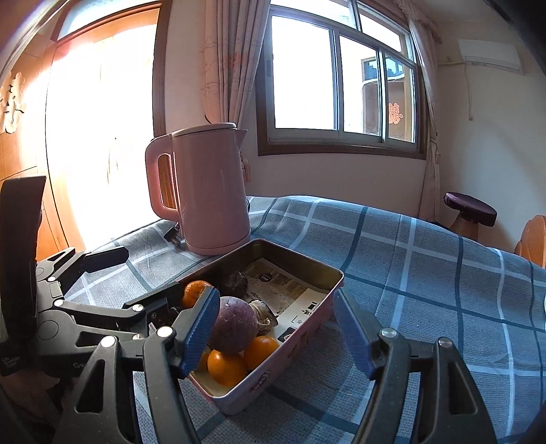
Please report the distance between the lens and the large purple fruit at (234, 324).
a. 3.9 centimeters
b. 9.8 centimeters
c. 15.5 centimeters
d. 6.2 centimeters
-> c. 15.5 centimeters
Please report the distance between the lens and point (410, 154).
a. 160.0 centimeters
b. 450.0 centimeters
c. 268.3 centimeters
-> a. 160.0 centimeters
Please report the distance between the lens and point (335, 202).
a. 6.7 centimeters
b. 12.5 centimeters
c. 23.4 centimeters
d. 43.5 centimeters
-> d. 43.5 centimeters
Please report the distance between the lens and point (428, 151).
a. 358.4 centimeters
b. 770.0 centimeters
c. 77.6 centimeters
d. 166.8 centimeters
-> d. 166.8 centimeters
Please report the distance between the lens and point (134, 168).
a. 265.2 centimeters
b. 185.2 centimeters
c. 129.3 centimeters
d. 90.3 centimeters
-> d. 90.3 centimeters
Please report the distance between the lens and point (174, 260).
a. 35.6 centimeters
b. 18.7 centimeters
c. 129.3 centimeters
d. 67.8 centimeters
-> a. 35.6 centimeters
